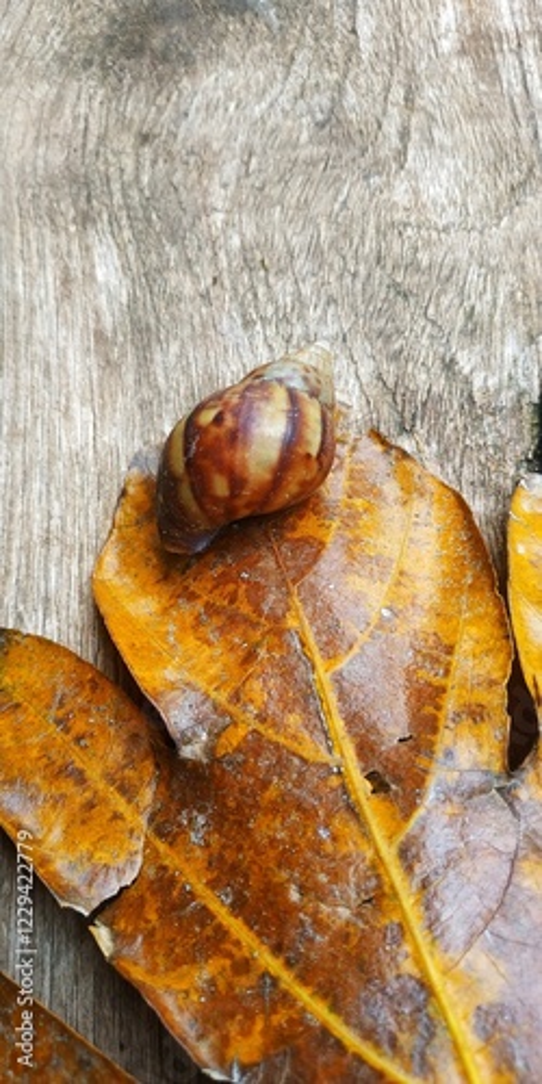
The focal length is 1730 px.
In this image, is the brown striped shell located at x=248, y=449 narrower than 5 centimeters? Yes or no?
Yes

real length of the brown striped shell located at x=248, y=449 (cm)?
About 4.3 centimeters

